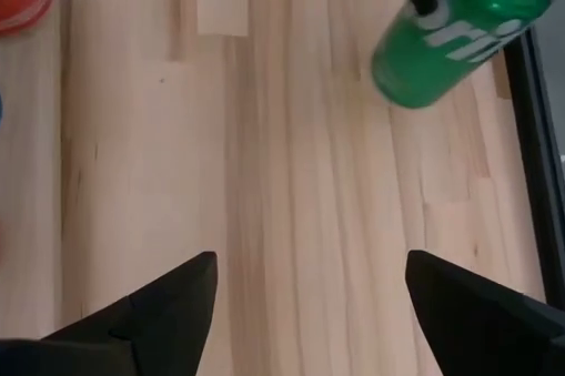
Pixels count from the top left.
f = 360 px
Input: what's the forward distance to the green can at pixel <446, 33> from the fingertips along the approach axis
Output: 0.122 m
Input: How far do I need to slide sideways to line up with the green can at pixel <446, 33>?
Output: 0.080 m right
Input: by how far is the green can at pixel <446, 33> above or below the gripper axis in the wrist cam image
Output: 0.073 m up
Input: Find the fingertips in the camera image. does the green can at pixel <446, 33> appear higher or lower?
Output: higher
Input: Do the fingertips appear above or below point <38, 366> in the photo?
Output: above
